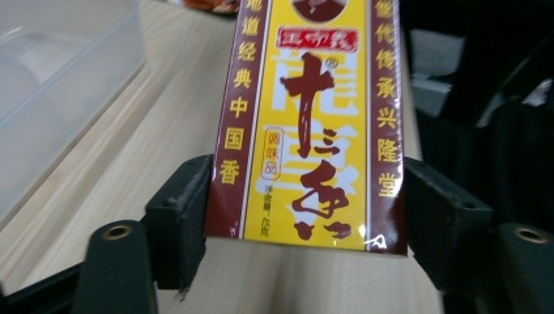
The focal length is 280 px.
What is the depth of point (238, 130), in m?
0.079
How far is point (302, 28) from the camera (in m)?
0.088
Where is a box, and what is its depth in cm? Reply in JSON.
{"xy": [309, 174], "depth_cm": 7.4}
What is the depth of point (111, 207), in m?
0.167
